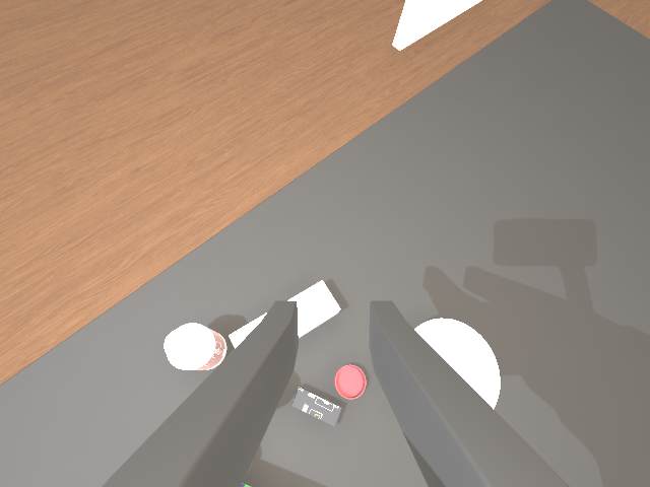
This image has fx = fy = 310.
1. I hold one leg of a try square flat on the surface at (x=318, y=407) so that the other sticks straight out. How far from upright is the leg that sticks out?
0°
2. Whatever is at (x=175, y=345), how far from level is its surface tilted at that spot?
0°
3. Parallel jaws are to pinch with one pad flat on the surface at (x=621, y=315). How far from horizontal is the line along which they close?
90°
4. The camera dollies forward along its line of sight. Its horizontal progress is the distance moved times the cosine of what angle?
67°
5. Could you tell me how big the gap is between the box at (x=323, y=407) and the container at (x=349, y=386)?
12 mm
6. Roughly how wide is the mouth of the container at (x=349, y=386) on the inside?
40 mm
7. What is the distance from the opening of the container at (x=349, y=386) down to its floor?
13 mm
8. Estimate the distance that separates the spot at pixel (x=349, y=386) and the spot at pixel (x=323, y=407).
49 mm
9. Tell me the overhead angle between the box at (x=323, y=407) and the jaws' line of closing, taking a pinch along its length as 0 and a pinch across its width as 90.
23°
